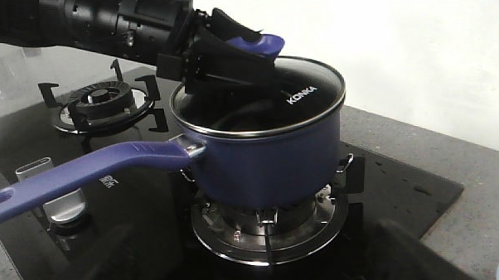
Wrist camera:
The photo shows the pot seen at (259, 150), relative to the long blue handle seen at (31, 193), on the right.
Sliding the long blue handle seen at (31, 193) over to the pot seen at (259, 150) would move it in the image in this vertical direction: up.
